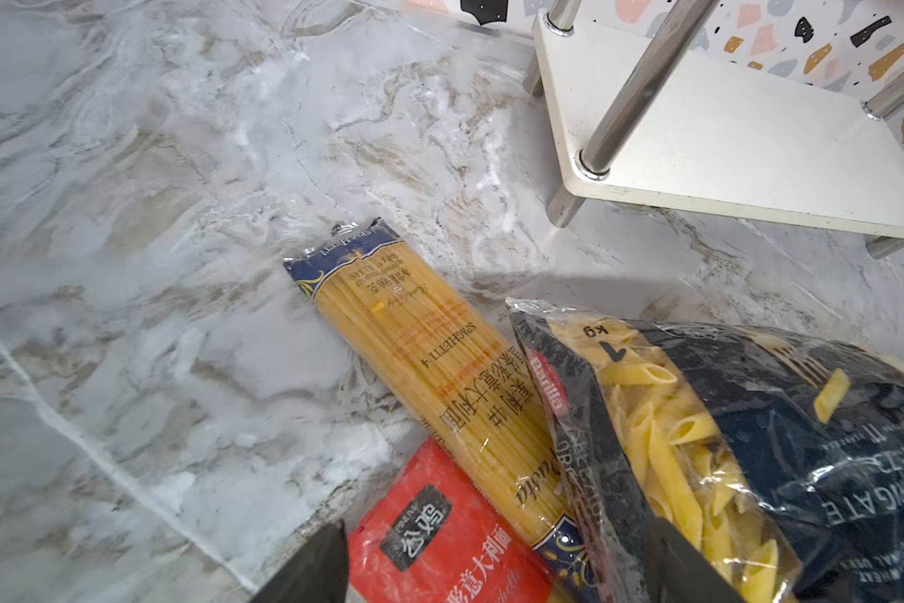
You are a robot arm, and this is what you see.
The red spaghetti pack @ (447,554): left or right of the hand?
left

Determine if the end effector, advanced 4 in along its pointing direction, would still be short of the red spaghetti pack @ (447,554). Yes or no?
no

